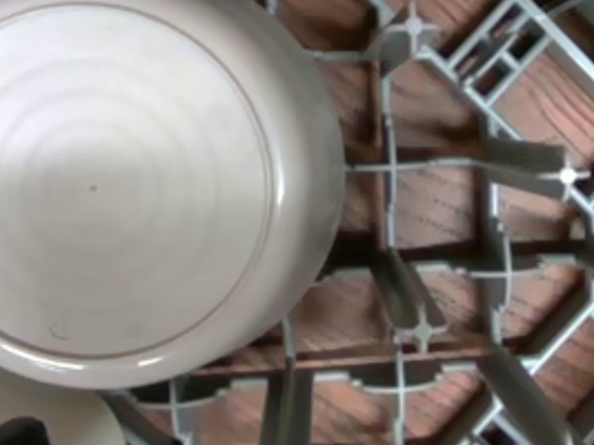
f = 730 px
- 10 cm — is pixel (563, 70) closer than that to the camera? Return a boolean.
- False
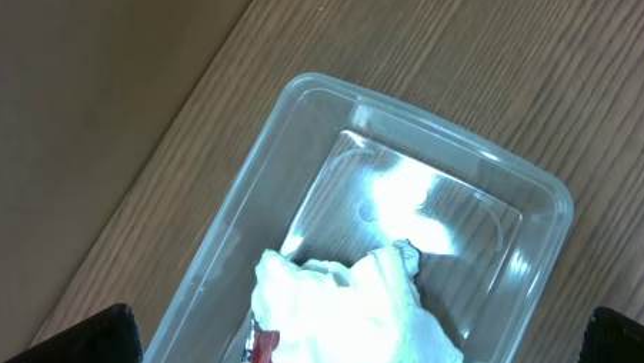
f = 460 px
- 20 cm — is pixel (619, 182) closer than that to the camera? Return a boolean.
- False
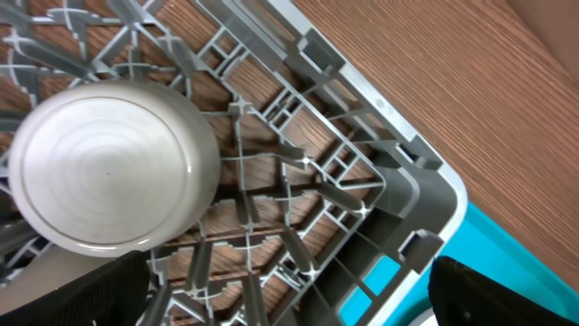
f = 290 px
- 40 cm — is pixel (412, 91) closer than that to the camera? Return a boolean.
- True
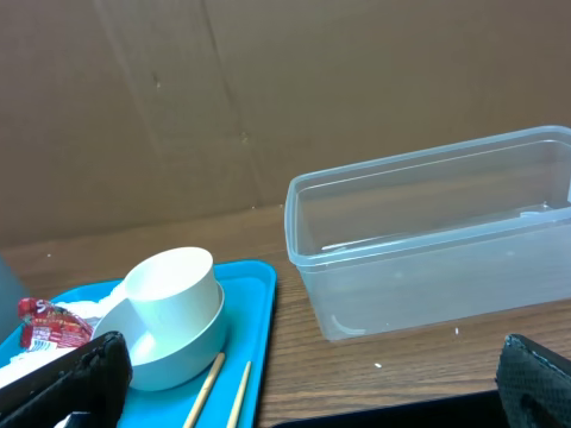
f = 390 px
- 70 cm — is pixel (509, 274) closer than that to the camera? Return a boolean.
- True
